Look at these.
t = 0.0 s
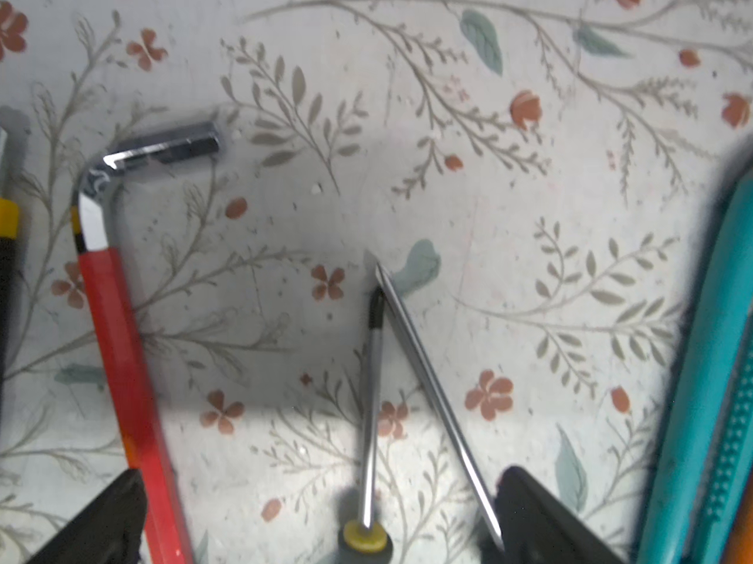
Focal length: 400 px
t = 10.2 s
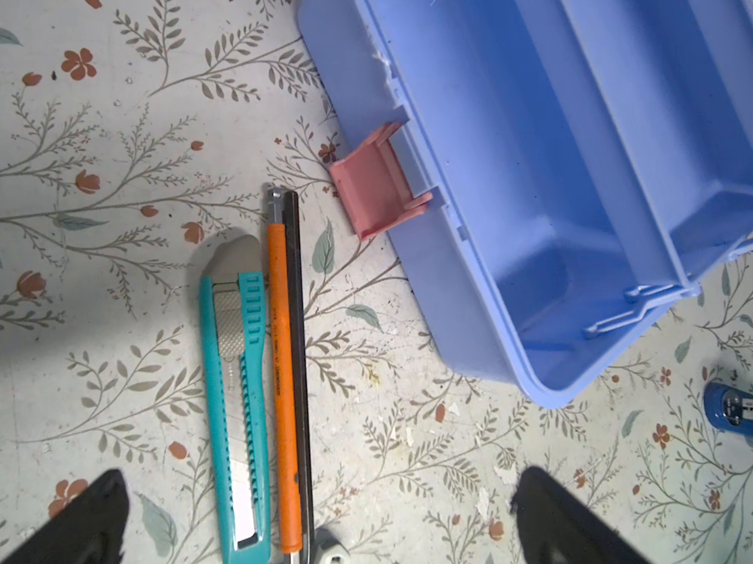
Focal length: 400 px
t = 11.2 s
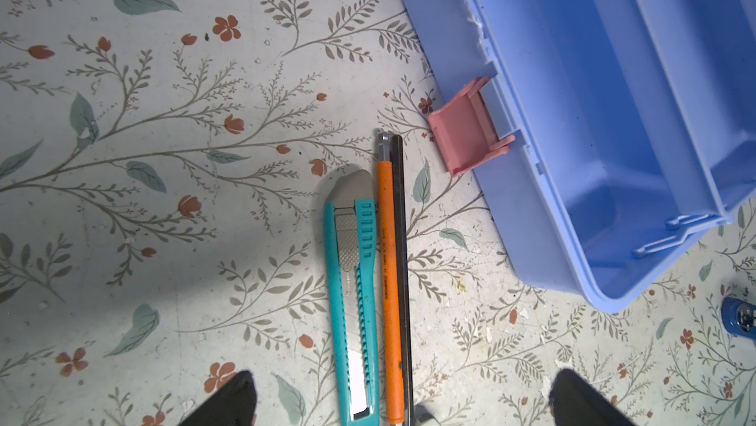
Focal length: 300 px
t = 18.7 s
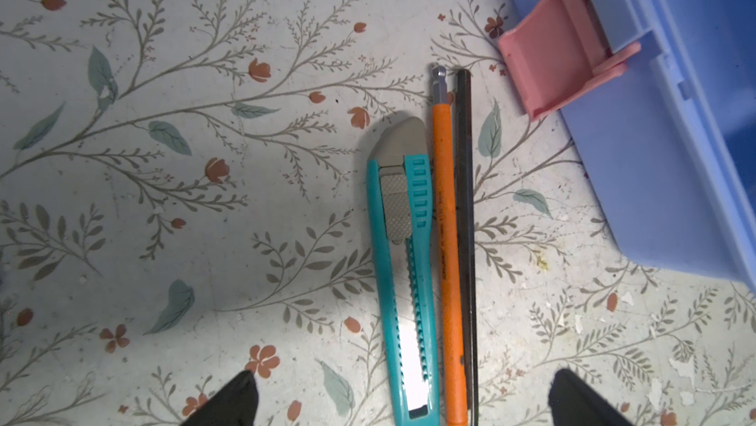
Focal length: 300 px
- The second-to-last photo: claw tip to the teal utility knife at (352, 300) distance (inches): 4.2
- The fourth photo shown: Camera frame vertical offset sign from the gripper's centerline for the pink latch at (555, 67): up
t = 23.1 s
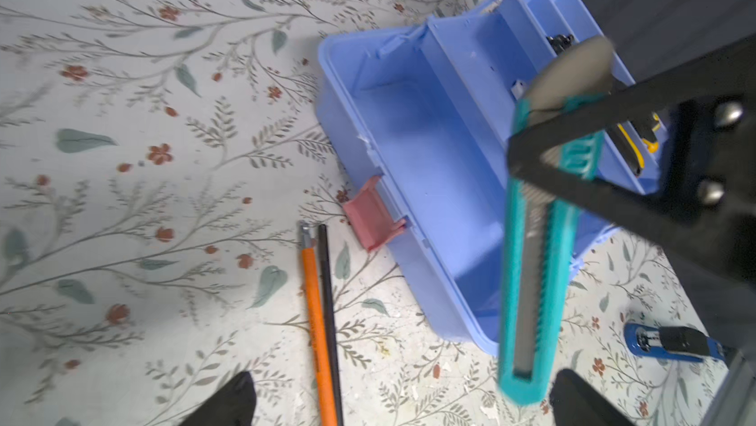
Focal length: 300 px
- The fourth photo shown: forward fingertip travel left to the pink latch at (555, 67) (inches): 4.4
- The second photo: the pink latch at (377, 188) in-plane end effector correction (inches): right: 1.4 / up: 0.9
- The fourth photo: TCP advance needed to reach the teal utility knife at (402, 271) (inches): 3.0
